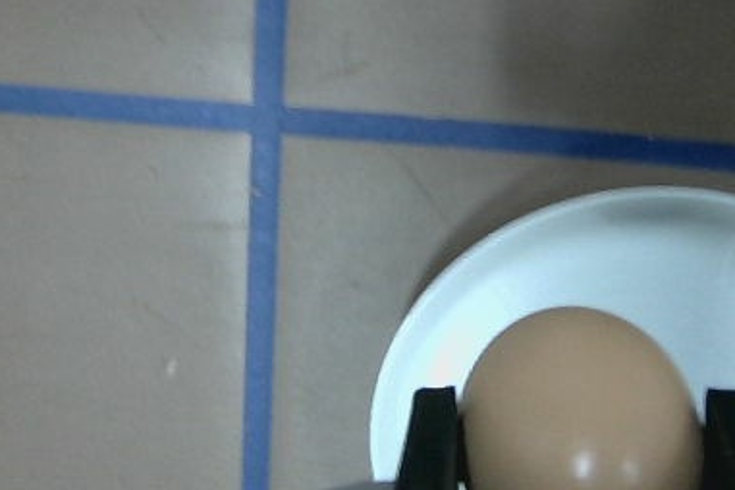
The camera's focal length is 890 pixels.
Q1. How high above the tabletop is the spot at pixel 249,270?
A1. 0.0 cm.

